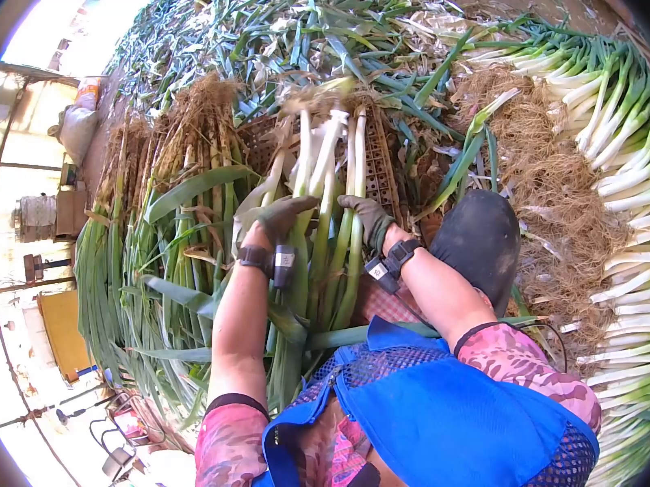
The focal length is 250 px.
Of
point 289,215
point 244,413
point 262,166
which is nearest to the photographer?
point 244,413

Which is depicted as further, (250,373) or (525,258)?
(525,258)

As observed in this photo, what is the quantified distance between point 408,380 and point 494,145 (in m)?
0.744

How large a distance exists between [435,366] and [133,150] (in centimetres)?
100.6

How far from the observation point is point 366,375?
24.2 cm

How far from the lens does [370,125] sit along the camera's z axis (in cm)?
58.5

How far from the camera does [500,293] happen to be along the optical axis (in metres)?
0.322

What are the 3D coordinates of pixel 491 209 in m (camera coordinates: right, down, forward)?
(0.247, -0.053, 0.309)

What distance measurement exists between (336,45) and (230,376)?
3.311 feet

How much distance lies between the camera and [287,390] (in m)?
0.371

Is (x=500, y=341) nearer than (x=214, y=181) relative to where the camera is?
Yes

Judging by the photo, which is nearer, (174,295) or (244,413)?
(244,413)

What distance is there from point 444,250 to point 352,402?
11.15 inches

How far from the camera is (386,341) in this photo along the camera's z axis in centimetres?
30.6

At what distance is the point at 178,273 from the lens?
1.571ft

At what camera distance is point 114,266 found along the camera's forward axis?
626 mm

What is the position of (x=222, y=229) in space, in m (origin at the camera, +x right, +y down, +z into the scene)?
(-0.234, -0.034, 0.539)

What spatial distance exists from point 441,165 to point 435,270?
568mm

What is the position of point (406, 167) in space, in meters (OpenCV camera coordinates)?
(0.259, -0.244, 0.743)

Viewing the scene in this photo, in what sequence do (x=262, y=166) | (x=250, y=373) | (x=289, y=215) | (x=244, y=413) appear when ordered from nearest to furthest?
(x=244, y=413)
(x=250, y=373)
(x=289, y=215)
(x=262, y=166)

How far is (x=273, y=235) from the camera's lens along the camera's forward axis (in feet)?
1.368

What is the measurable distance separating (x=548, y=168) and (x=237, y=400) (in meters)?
0.773

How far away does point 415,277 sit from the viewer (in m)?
0.373
